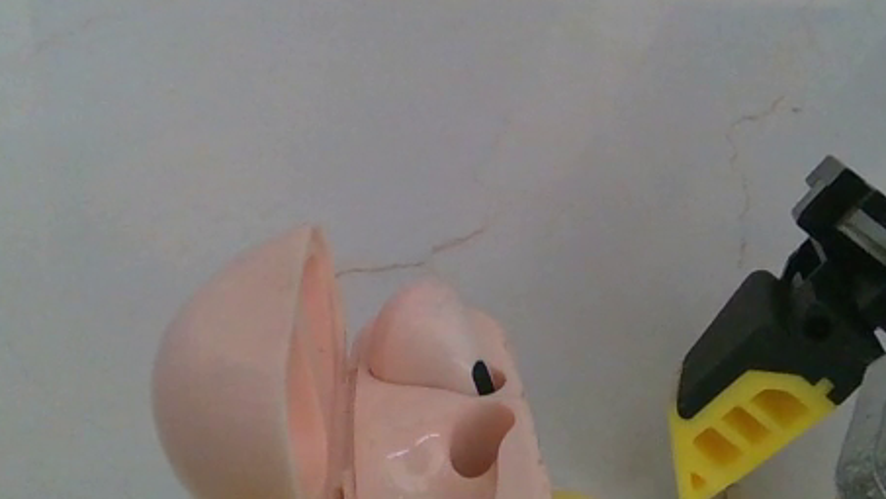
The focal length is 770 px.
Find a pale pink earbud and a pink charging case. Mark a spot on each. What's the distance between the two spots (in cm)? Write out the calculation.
Pale pink earbud: pixel (425, 343), depth ≈ 8.9 cm
Pink charging case: pixel (280, 427), depth ≈ 6.4 cm
Offset across the image ≈ 1.2 cm
Depth offset = 8.9 - 6.4 = 2.5 cm
Distance = sqrt(offset across the image^2 + depth offset^2) = sqrt(1.2^2 + 2.5^2) = 2.8 cm
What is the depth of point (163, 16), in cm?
31.1
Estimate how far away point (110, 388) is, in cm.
21.1
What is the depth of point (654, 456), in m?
0.253
